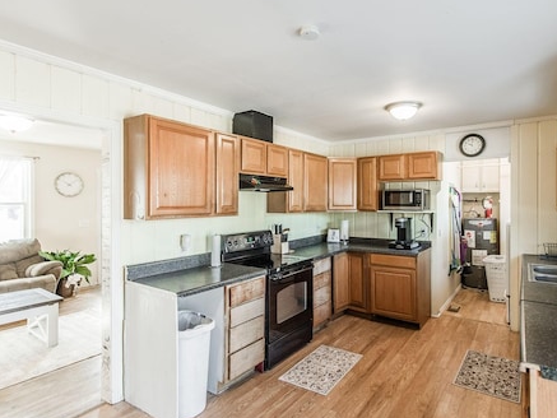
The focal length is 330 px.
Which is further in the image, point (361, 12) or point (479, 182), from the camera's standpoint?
point (479, 182)

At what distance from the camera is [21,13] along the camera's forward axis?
177 cm

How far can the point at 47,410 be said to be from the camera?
8.55ft

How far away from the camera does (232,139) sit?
312cm

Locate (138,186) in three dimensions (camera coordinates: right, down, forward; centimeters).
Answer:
(-103, -17, 257)

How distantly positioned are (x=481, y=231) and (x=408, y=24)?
4950mm

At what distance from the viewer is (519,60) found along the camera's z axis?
2.09m

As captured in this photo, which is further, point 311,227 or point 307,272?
point 311,227

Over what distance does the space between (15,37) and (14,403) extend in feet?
8.53

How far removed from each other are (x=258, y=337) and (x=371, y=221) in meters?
2.62

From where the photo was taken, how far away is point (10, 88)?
2.15 meters

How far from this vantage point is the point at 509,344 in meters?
3.35

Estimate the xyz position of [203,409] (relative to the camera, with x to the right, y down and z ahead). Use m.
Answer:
(-0.53, 1.46, 2.50)

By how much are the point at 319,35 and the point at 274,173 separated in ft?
6.16

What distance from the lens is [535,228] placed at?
3.55m

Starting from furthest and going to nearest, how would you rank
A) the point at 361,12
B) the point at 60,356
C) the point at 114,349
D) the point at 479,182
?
the point at 479,182 > the point at 60,356 > the point at 114,349 > the point at 361,12

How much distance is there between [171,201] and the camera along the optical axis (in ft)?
8.66

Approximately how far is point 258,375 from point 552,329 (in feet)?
7.44

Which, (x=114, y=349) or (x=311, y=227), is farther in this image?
(x=311, y=227)

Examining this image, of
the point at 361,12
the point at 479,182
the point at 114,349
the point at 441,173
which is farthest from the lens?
the point at 479,182

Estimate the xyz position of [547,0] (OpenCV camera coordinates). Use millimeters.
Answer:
(1263, -977, 1450)

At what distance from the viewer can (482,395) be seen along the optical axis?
8.23ft

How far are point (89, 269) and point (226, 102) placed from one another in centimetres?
464
